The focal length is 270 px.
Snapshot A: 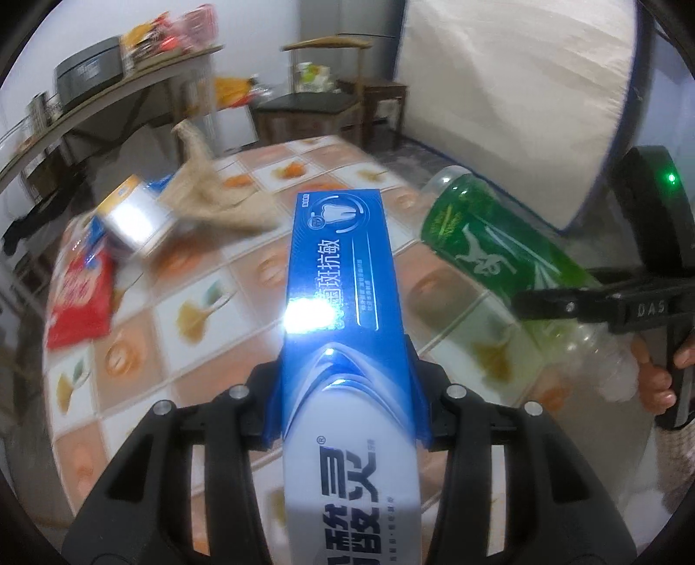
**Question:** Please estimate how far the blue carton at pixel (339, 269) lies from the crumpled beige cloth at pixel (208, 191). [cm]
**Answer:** about 24.6cm

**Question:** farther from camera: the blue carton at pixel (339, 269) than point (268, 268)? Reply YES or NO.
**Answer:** NO

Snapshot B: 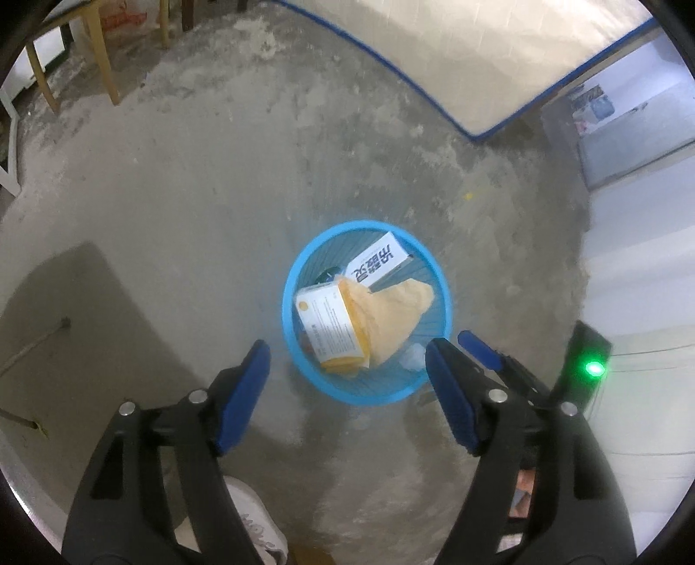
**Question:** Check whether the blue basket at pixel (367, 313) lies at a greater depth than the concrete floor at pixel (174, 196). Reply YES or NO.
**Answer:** NO

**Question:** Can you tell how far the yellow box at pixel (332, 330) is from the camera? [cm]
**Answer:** about 35.7cm

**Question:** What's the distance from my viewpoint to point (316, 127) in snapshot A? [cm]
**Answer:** about 134.1cm

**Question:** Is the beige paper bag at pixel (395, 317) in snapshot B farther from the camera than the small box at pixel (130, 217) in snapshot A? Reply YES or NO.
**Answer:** YES

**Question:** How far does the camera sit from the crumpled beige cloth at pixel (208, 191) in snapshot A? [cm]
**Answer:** about 27.0cm

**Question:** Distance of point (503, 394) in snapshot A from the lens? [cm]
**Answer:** about 18.2cm

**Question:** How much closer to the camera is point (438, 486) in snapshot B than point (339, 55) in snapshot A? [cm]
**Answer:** 76.0cm

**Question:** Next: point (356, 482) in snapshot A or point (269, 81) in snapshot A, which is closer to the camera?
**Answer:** point (356, 482) in snapshot A

